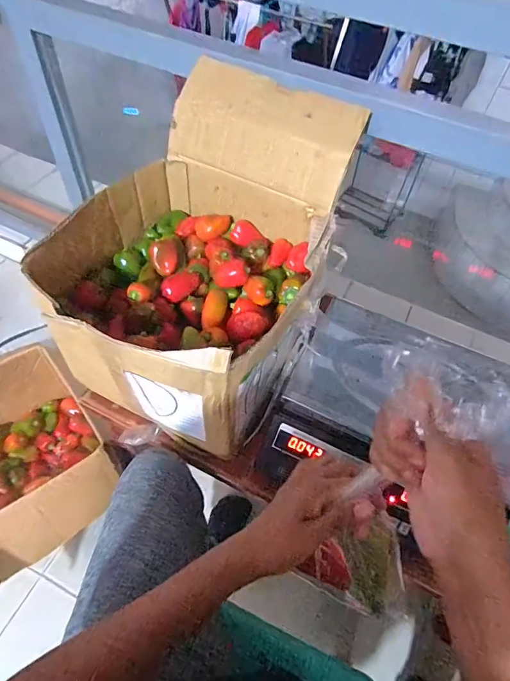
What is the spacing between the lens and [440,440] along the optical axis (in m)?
0.259

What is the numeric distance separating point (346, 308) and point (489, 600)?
500mm

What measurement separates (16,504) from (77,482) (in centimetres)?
10.6

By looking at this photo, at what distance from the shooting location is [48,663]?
0.318 metres

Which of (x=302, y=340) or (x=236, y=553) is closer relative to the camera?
(x=236, y=553)

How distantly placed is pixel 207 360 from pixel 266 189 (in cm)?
34.1

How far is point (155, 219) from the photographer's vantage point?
737 millimetres

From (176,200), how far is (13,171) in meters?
1.252

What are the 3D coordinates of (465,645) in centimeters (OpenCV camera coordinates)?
(13.2, 19.1, 25.7)

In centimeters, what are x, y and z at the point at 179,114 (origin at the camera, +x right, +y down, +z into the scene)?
(-11.8, -35.4, 64.3)

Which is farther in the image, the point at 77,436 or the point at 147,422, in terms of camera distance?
the point at 77,436

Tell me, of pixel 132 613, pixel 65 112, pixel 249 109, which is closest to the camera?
pixel 132 613

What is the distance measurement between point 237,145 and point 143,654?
630 millimetres

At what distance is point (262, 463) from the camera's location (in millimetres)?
642

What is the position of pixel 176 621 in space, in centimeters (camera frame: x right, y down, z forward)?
(-6.3, 22.6, 33.1)

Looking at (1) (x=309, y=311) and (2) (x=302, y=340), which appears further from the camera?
(2) (x=302, y=340)

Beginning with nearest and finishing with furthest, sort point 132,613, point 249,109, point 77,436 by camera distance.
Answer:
point 132,613 → point 249,109 → point 77,436

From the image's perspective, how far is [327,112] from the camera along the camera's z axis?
0.568 meters

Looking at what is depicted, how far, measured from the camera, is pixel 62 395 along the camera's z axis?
1102mm

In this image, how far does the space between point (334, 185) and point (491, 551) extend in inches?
19.31

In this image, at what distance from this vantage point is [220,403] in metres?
0.506

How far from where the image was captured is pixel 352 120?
0.567 metres

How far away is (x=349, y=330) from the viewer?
0.694 m
